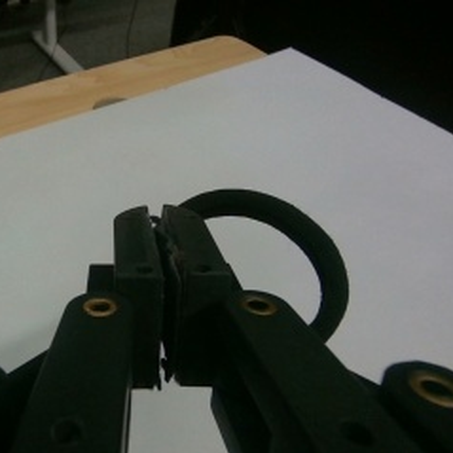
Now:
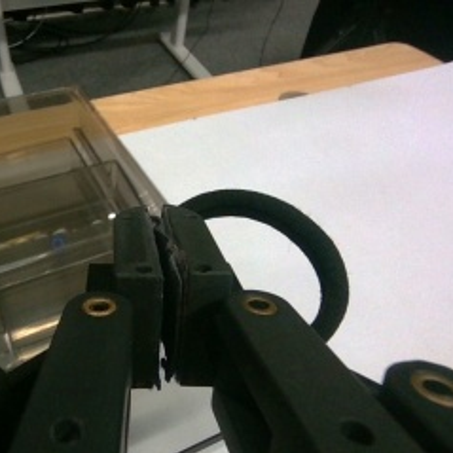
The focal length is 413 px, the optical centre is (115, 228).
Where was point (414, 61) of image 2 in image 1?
[240, 54]
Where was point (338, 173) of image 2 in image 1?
[139, 197]
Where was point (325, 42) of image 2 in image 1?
[190, 33]
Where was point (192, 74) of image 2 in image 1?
[68, 74]
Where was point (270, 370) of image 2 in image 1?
on the gripper
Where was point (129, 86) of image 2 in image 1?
[2, 90]
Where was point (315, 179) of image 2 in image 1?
[111, 208]
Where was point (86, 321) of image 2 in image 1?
on the gripper
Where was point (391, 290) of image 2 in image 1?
hidden
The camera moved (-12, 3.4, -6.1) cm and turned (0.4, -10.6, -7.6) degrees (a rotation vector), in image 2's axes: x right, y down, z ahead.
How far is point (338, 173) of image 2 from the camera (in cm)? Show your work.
In image 1: (139, 197)
Lens distortion: small
Without the rotation = (139, 197) rotated by (-0.4, 10.6, 7.6) degrees = (221, 208)
Parallax in x = 221 − 338 = -117 px
Pixels from centre = 221 − 115 = 106 px
Depth = (focal length × move right − pixels from centre × move ahead) ÷ parallax = (413 × (-12) − 106 × (-6.1)) ÷ (-117) = (-4956 − (-646.6)) ÷ (-117) = -4309.4 ÷ (-117) = 36.8 cm
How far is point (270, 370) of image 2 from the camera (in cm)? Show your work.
In image 1: it moves with the camera, so can't triangulate
Depth by eye ≈ 5.8 cm
